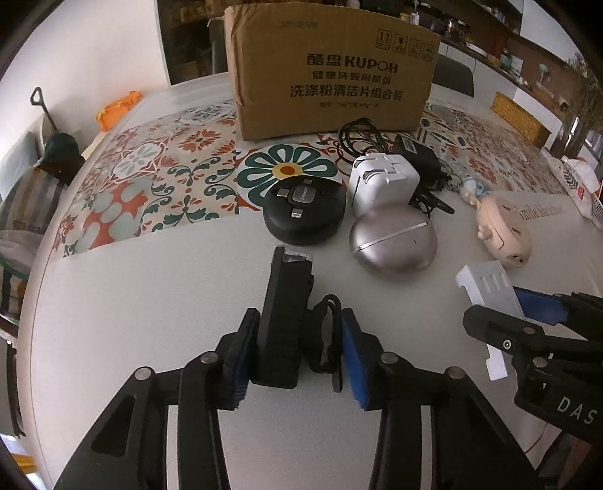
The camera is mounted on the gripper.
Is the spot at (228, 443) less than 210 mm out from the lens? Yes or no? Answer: yes
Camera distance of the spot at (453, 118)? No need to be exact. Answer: 337 mm
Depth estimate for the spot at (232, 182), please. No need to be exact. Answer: 190 mm
